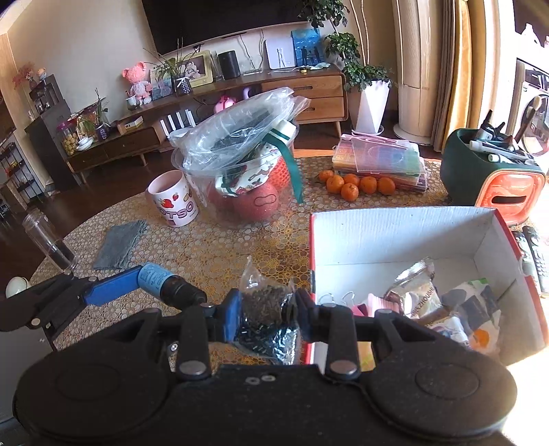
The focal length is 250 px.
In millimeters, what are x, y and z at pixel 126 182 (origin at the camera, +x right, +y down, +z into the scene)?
(-1160, -420, 1821)

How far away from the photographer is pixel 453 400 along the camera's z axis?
36mm

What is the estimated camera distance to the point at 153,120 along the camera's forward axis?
66.75 inches

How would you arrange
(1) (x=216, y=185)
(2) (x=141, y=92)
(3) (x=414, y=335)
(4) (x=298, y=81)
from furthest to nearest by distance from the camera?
(2) (x=141, y=92) > (4) (x=298, y=81) > (1) (x=216, y=185) > (3) (x=414, y=335)

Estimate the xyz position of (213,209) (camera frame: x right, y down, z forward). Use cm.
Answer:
(-10.6, -4.7, 48.4)

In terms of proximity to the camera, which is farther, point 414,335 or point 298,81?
point 298,81

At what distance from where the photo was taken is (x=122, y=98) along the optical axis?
1.745 metres

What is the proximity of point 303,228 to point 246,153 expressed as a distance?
163mm

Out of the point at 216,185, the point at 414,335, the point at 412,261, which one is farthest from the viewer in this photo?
the point at 216,185

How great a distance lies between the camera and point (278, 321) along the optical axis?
12.5 centimetres

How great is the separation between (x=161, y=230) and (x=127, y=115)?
175.9 cm

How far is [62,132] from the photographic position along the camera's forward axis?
1.710m

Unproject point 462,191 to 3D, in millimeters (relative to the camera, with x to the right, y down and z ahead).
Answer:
(329, -73, 340)

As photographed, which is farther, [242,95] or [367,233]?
[242,95]

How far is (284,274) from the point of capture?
39.0cm

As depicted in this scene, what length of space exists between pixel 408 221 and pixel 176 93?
6.230 ft

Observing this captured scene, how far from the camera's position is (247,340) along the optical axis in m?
0.124

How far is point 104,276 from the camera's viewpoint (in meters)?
0.460

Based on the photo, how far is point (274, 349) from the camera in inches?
4.88

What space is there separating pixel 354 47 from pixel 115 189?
2059 millimetres

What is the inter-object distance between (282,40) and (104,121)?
1672 mm

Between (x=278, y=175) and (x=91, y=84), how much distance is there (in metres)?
2.381

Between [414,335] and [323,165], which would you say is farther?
[323,165]
